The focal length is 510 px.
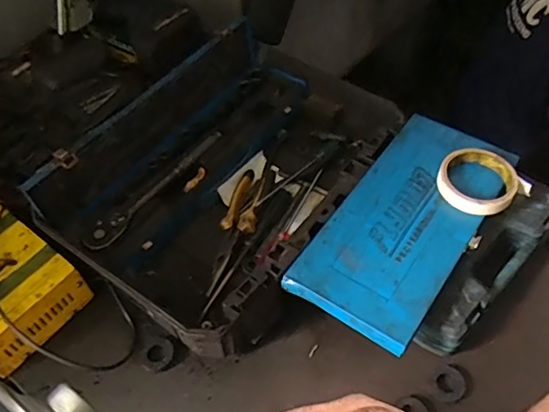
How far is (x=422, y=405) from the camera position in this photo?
54.7 centimetres

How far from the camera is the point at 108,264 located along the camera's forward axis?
63.7 cm

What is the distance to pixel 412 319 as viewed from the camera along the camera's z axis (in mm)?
530

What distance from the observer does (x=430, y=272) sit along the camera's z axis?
1.845ft

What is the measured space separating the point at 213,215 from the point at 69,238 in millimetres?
191

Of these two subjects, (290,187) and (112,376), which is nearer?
(112,376)

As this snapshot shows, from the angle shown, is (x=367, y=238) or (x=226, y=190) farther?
(x=226, y=190)

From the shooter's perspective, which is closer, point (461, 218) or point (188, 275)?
point (461, 218)

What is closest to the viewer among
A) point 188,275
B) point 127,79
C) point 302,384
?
point 302,384

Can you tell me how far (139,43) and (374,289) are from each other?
0.521 m

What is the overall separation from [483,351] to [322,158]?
0.345 meters

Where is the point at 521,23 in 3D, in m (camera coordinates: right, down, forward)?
(0.614, -0.453, 1.270)

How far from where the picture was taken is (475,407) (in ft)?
1.829

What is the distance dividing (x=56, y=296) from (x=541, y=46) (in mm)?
1368

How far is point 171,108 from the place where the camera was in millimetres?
758

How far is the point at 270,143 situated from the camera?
79.5cm

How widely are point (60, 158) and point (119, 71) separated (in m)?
0.215

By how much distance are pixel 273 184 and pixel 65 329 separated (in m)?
0.327

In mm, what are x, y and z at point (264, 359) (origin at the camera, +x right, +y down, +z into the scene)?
(-12, 180, 596)

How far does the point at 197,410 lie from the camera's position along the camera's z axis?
564 mm

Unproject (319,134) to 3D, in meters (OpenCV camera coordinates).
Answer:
(0.070, -0.112, 0.800)

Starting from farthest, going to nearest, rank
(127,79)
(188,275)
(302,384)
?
(127,79), (188,275), (302,384)

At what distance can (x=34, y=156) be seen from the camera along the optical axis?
0.794 m
